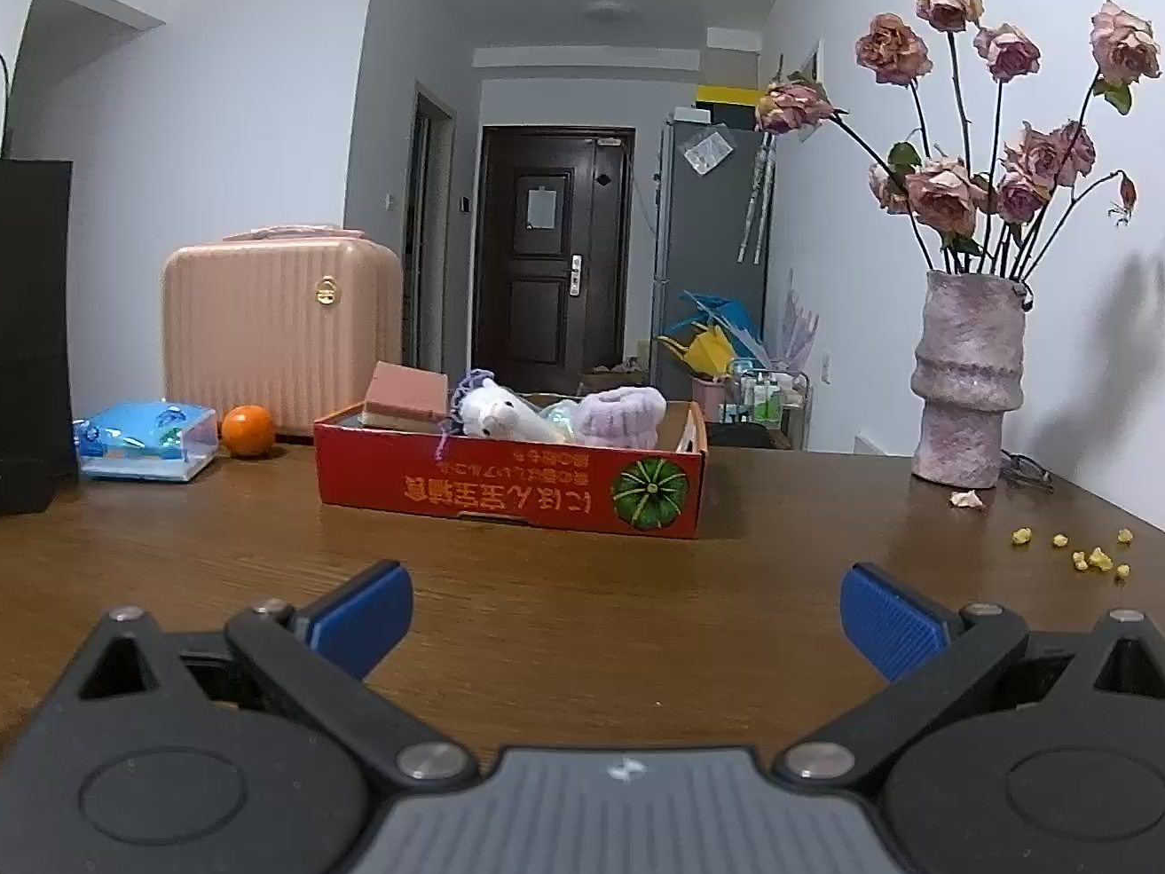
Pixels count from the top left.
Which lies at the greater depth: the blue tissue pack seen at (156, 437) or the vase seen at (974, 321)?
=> vase
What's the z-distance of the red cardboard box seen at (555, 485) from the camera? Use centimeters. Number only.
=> 50.4
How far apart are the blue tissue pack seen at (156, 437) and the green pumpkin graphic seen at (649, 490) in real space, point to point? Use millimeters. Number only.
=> 468
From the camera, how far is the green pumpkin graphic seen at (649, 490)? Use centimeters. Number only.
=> 50.0
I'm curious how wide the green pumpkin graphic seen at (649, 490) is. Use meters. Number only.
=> 0.056
